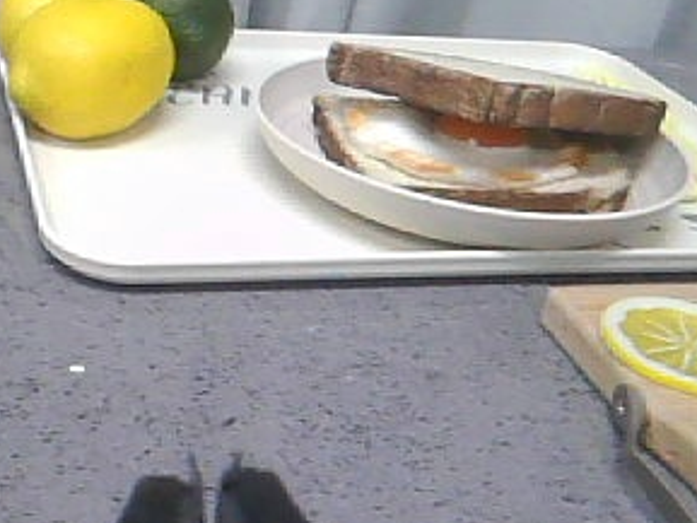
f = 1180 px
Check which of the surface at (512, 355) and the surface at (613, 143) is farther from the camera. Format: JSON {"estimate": "surface at (613, 143)"}
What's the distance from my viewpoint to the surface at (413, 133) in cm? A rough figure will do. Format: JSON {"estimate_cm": 52}
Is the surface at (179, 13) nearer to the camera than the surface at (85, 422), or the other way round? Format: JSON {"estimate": "surface at (85, 422)"}
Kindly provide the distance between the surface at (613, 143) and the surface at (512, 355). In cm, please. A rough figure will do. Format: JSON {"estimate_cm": 16}
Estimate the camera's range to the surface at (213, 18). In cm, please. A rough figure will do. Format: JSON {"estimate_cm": 59}
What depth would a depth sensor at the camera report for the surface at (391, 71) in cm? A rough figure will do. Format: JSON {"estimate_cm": 52}
